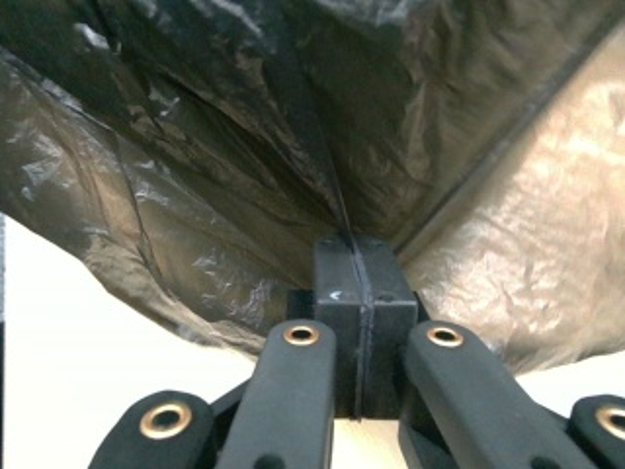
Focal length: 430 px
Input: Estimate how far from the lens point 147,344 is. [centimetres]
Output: Point 147,344 sits about 23.4 cm away.
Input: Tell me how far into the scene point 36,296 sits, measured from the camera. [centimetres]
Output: I'd estimate 25.7 cm.
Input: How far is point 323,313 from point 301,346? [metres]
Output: ~0.012 m
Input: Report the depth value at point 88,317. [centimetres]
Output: Point 88,317 sits about 24.6 cm away.
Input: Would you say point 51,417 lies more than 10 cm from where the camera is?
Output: yes
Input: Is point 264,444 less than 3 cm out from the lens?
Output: no
